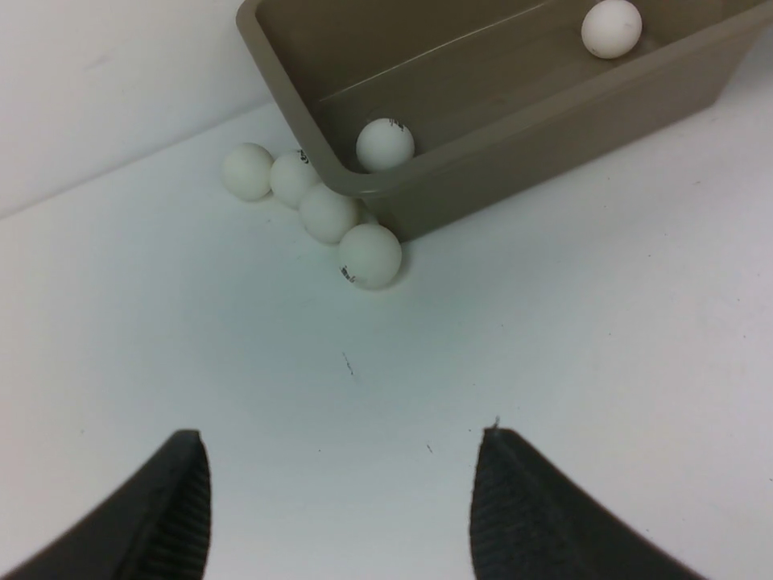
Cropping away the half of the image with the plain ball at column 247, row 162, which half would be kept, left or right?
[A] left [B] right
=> [B]
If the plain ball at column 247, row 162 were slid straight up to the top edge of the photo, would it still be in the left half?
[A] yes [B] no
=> [A]
